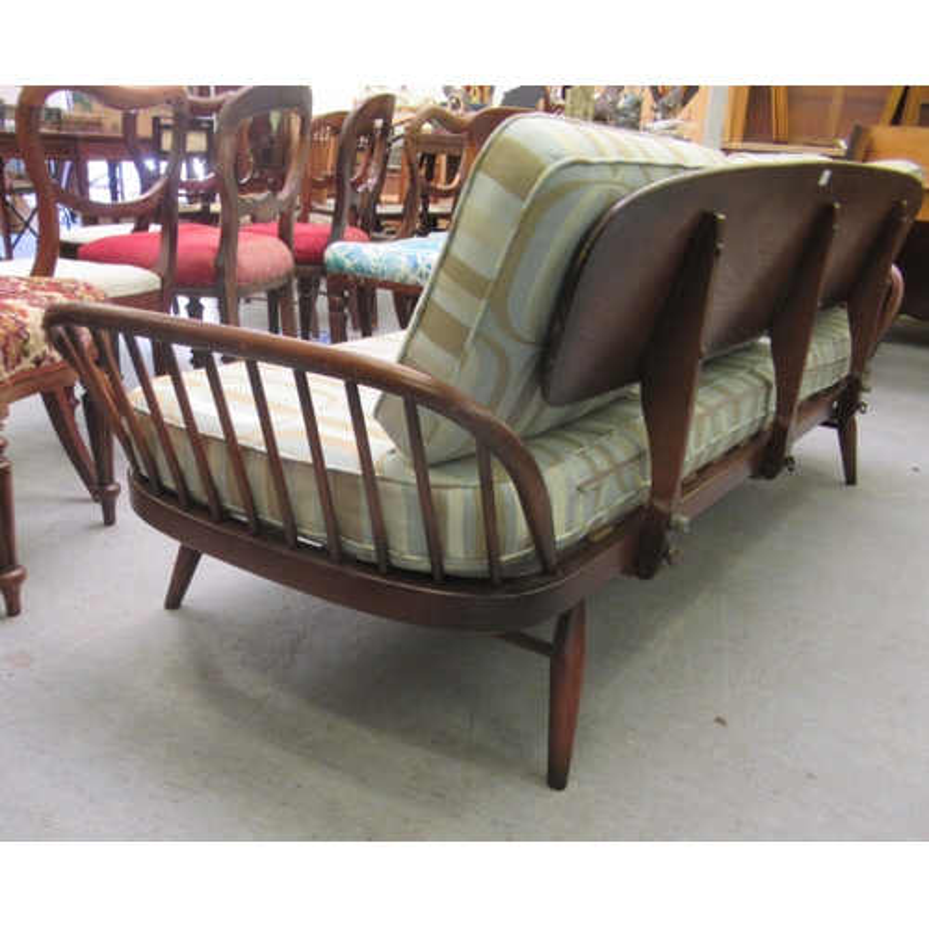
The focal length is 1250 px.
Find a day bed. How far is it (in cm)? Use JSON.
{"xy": [524, 391], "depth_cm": 224.4}
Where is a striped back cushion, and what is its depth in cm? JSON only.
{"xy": [521, 266], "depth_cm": 204.3}
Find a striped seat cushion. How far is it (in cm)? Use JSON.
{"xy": [567, 454], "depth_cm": 237.6}
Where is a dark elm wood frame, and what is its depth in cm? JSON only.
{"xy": [597, 342], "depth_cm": 225.0}
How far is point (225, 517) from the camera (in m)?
2.50
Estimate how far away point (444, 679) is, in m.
2.82
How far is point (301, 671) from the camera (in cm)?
281.8
